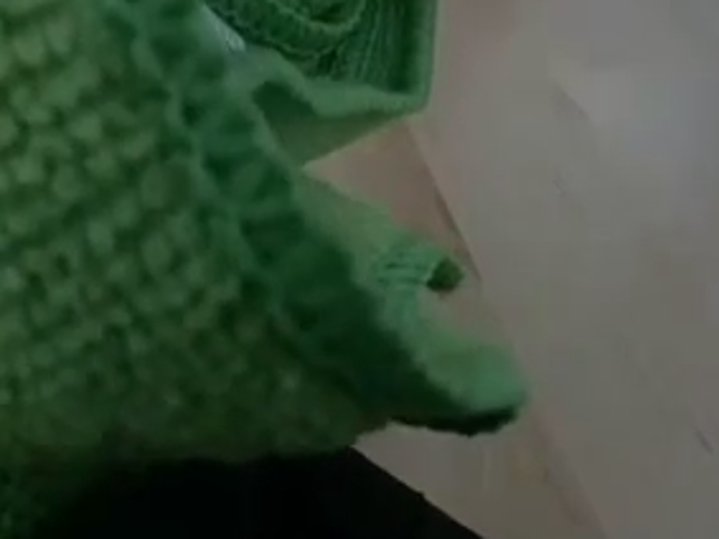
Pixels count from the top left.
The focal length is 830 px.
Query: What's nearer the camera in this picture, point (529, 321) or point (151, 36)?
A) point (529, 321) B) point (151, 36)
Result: B
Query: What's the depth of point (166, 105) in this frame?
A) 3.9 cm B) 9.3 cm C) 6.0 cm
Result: C
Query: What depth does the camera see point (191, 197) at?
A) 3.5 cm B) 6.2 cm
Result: B
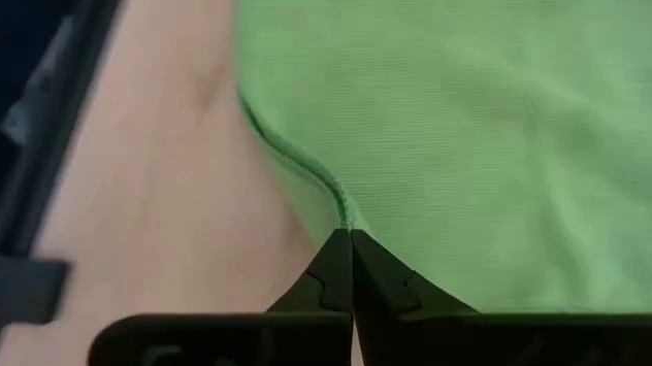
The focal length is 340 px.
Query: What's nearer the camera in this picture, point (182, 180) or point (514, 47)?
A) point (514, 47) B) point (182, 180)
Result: B
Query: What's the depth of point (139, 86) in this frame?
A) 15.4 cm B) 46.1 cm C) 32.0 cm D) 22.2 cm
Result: A
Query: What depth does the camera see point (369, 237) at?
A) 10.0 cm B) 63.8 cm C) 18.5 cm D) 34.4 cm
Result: A
